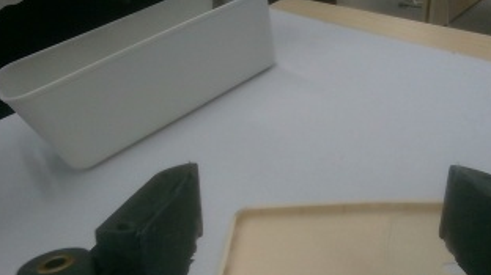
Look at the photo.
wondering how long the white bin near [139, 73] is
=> 256 millimeters, roughly.
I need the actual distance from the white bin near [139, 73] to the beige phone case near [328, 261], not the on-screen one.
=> The distance is about 248 millimeters.
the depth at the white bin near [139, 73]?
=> Somewhere near 326 millimeters.
